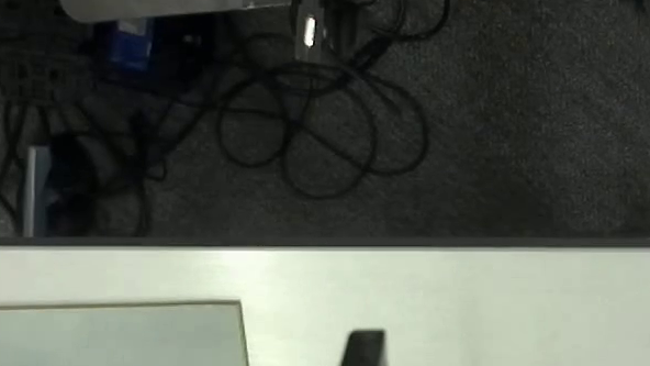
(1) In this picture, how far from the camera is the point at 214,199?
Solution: 1.521 m
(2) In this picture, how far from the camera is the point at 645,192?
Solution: 1.303 m
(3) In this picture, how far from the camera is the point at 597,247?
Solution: 0.616 m
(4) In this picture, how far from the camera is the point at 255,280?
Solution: 0.683 m
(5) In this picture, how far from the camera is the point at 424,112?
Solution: 1.380 m
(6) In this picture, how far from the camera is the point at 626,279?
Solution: 0.612 m
